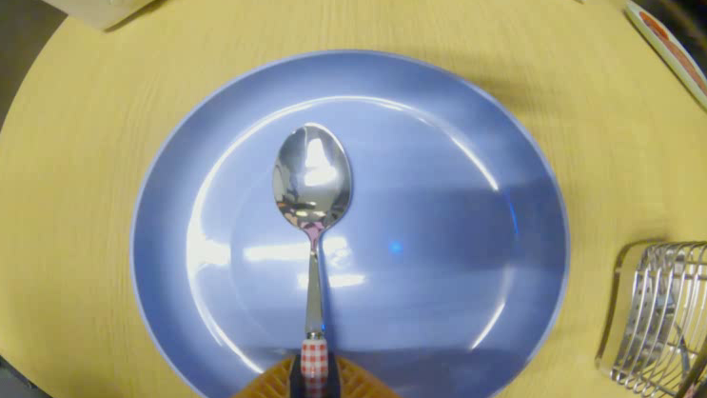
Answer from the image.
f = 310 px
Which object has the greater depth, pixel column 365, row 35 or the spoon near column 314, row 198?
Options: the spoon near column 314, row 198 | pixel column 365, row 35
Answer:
pixel column 365, row 35
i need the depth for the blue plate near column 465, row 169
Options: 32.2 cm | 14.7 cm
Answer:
14.7 cm
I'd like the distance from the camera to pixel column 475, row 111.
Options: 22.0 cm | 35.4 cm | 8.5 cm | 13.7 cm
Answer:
13.7 cm
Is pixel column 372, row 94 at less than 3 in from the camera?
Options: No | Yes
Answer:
No
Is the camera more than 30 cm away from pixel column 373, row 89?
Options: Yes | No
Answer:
No
